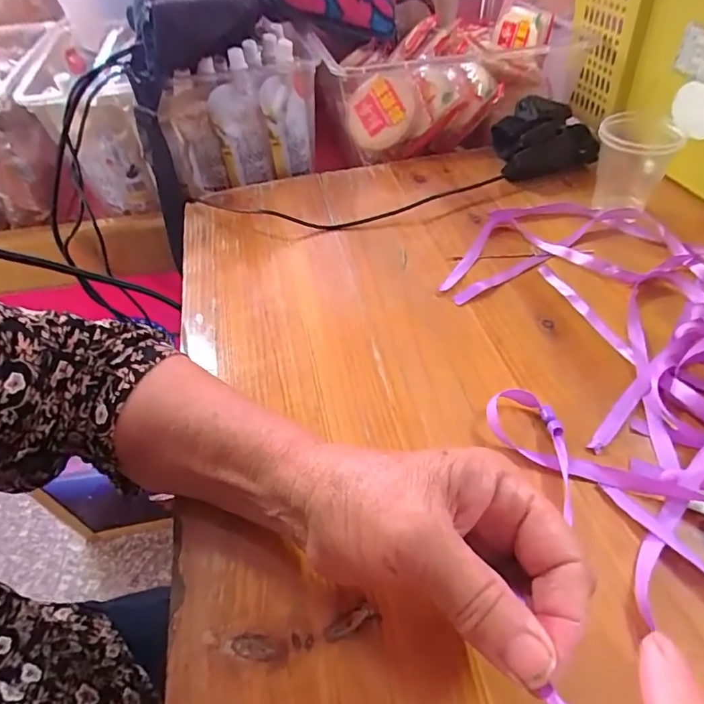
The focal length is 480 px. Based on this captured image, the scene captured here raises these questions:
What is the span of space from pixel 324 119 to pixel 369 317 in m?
0.48

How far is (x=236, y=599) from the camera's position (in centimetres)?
24.1

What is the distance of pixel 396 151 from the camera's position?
568 mm

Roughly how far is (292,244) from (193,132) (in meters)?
0.20

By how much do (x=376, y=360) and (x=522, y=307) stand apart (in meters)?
0.12

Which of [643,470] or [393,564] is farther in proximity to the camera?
[643,470]

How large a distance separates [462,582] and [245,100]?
1.803 ft

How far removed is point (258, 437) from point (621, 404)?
222 millimetres

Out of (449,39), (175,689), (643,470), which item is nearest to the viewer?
(175,689)

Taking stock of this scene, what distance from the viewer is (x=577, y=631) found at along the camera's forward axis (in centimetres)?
14.6

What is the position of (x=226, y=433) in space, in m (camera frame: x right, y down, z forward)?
(-0.060, 0.039, 0.233)

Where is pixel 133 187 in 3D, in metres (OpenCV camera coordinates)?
(-0.246, -0.186, 0.571)

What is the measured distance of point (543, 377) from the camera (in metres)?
0.31

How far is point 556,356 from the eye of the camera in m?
0.32

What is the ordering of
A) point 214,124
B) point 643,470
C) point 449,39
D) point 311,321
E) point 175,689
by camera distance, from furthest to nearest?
point 449,39
point 214,124
point 311,321
point 643,470
point 175,689

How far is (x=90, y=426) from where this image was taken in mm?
275

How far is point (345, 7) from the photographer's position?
2.111 ft

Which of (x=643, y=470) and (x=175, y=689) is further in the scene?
(x=643, y=470)

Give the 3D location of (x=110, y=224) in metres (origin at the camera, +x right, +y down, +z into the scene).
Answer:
(-0.274, -0.145, 0.575)

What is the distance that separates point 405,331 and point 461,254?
0.11m

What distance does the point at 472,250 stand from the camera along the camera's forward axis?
0.42m

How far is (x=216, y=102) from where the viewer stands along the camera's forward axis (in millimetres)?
529

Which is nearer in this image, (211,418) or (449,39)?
(211,418)
